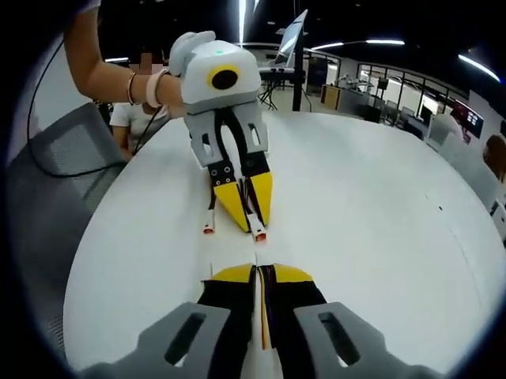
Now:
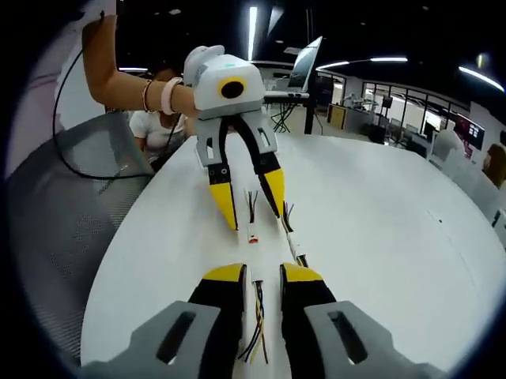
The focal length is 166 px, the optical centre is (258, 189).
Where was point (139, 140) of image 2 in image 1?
[123, 129]
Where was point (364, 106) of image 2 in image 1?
[359, 88]
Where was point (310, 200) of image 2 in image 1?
[287, 182]
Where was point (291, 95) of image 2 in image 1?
[274, 69]
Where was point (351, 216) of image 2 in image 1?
[337, 201]
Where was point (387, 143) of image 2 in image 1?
[382, 124]
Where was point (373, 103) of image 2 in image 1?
[368, 84]
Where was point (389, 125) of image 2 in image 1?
[385, 106]
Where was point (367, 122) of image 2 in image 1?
[362, 103]
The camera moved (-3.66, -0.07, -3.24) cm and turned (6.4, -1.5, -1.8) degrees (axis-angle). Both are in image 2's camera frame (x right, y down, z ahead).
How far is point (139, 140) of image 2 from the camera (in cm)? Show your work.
Match in image 1: (123, 129)
Lens distortion: too large to triangulate
Estimated depth ≈ 60.0 cm
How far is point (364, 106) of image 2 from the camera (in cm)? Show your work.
Match in image 1: (359, 88)
Lens distortion: too large to triangulate
Estimated depth ≈ 396.7 cm
